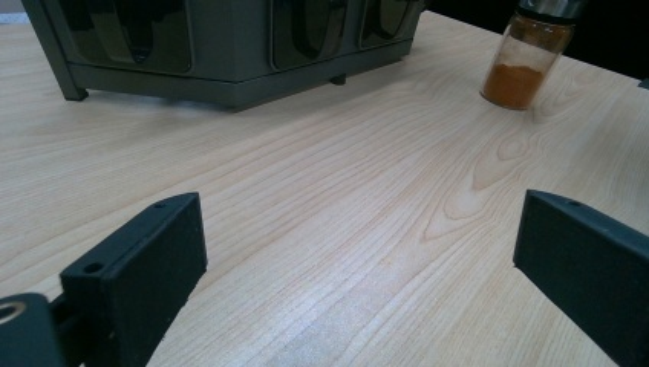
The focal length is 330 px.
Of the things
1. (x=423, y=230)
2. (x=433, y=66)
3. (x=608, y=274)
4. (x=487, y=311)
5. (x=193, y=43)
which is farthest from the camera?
(x=433, y=66)

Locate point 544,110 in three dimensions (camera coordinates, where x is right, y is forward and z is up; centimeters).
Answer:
(24.4, 36.7, 8.1)

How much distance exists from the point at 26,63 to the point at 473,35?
0.628 metres

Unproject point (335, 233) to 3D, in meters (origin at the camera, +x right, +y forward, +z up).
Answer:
(0.006, 0.192, -0.028)

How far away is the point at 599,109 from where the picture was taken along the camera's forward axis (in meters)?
0.390

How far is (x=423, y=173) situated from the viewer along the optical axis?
24.7cm

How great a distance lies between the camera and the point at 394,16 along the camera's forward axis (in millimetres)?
343

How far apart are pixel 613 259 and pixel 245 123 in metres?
0.248

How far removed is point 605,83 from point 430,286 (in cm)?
49.8

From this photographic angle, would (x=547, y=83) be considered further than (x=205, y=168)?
Yes

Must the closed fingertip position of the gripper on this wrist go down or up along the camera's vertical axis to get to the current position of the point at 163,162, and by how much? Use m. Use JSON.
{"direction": "up", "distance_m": 0.022}

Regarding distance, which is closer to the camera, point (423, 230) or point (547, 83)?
point (423, 230)

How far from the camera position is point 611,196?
0.255m

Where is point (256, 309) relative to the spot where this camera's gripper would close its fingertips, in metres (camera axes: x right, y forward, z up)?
(-0.040, 0.037, -0.050)

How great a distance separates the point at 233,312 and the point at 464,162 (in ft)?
0.681

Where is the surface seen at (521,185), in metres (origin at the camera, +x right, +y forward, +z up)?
(0.149, 0.251, -0.001)

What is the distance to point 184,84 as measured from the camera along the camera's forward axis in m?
0.254

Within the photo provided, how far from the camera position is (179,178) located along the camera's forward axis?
21.2cm

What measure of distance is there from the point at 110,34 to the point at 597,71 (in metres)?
0.642

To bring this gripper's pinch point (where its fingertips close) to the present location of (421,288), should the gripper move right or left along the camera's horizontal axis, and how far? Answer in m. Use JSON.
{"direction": "right", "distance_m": 0.040}

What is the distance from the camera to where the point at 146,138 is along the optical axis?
24.0 centimetres

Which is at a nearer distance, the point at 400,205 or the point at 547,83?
the point at 400,205

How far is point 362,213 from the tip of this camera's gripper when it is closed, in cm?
9.5

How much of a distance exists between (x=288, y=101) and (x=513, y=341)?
0.815ft

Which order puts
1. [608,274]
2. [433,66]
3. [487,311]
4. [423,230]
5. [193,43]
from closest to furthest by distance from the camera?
[608,274]
[487,311]
[423,230]
[193,43]
[433,66]

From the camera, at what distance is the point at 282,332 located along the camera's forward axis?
0.143m

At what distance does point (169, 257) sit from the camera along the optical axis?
2.87 inches
